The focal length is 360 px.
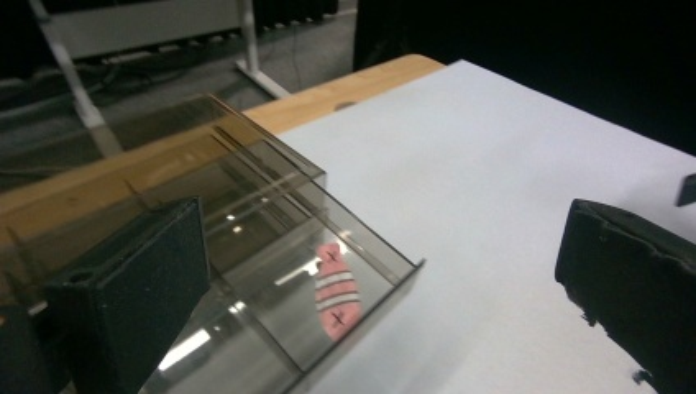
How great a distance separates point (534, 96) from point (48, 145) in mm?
572

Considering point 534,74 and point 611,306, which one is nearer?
point 611,306

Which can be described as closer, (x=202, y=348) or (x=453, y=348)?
(x=202, y=348)

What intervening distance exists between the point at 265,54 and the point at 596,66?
5.643ft

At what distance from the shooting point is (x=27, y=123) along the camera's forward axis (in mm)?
1450

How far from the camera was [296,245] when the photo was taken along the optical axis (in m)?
0.200

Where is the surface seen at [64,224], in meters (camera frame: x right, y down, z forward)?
(-0.192, 0.018, 0.240)

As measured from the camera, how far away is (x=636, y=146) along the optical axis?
44.9cm

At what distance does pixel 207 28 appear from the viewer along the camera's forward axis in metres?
1.608

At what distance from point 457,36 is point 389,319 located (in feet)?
3.332

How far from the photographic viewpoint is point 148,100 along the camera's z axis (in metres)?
1.596

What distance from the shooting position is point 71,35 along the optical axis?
1293 millimetres

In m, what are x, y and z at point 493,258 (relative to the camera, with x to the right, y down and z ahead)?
(0.126, 0.053, 0.308)

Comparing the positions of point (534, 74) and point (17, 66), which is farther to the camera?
point (17, 66)

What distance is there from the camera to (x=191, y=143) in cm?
27.9

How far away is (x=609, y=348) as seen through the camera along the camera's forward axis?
10.09 inches

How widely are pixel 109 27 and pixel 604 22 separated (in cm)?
160.4

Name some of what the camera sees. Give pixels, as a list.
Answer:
- clear compartment box (271, 204)
